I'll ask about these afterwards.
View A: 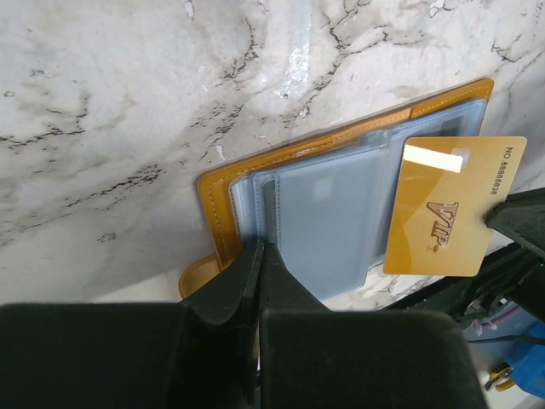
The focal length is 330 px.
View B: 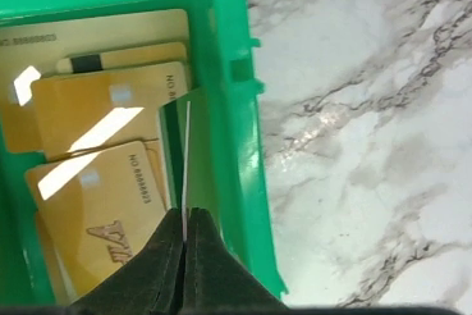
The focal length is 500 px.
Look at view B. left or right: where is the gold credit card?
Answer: left
